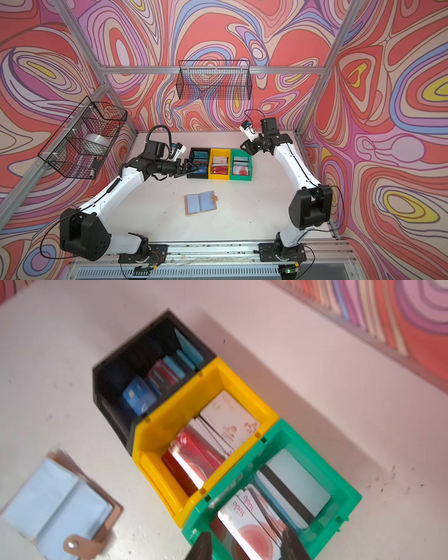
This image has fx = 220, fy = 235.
Along the viewing direction, how far away is the red blotch at x=248, y=538 (millimeters)? 285 mm
For this photo, is the tan card holder at x=59, y=513 or the spot at pixel x=431, y=481 closer to the camera? the spot at pixel x=431, y=481
Given 200 mm, is the dark red card at x=188, y=459 nearer the camera than that? Yes or no? no
How much further away from here is the spot at pixel x=26, y=379 than the spot at pixel x=380, y=425 (millimeters)? 153 mm
Is it the case that the spot at pixel x=242, y=358 lies farther from the camera than the spot at pixel x=26, y=349? Yes or no? no
distance the spot at pixel x=9, y=530 and the dark red card at x=188, y=459
I need it in millimeters. 291 mm
Tell me how far into the scene the spot at pixel x=75, y=396 sits, measured from the camera. I need it in millimeters. 436 mm
what is distance of the spot at pixel x=9, y=530 to the camera
I need it in millimeters. 373 mm
